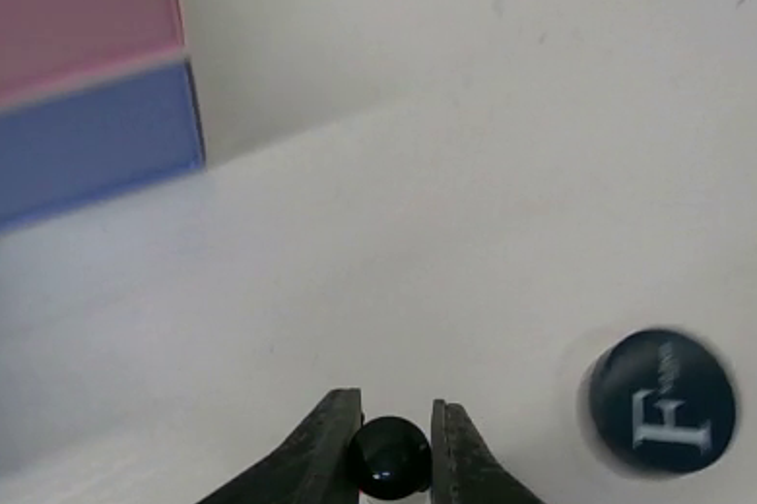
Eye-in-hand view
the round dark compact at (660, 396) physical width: 6.5 centimeters.
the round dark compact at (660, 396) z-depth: 31.9 centimeters.
